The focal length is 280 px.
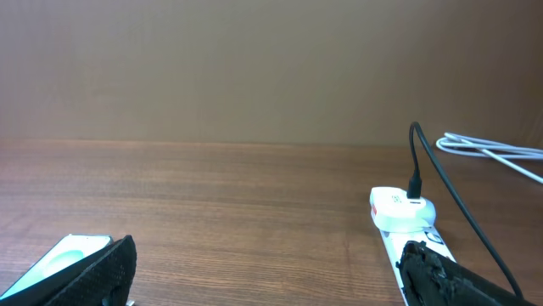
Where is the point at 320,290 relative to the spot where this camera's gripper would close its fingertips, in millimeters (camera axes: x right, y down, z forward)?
(55, 112, 198)

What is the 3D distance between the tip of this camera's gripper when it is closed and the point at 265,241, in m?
0.277

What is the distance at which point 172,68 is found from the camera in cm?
59.4

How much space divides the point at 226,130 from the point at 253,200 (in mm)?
252

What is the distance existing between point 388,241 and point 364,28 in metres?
0.402

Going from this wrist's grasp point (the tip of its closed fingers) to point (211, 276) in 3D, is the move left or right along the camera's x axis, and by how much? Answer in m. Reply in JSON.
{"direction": "left", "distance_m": 0.064}

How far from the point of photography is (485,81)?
0.557 m

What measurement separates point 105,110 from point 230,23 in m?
0.364

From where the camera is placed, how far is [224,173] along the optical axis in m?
0.524

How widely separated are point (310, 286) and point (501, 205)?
346mm

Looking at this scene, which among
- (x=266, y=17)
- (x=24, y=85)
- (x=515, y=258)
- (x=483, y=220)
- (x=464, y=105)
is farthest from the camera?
(x=24, y=85)

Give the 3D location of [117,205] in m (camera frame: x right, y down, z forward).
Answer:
(-0.240, 0.084, 0.435)

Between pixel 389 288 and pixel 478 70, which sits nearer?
pixel 389 288

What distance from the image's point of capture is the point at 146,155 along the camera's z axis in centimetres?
59.9

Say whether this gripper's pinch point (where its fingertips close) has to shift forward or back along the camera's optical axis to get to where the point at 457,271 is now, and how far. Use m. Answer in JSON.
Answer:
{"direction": "back", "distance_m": 0.025}

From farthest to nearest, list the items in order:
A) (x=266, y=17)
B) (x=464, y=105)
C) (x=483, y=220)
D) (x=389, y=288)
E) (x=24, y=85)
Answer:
(x=24, y=85), (x=464, y=105), (x=266, y=17), (x=483, y=220), (x=389, y=288)

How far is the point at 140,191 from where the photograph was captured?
0.470 metres

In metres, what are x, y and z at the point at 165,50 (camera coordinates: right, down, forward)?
(-0.218, -0.215, 0.580)

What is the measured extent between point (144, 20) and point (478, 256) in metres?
0.681

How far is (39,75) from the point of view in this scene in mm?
625

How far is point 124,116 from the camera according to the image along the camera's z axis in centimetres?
65.3

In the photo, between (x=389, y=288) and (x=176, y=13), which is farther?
(x=176, y=13)

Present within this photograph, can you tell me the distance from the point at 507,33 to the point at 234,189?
588 millimetres

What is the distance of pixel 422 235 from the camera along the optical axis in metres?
0.326

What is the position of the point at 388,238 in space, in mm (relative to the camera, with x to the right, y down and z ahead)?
(148, 106, 339)

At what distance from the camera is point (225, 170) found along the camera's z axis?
1.752ft

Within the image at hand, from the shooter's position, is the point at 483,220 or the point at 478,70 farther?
the point at 478,70
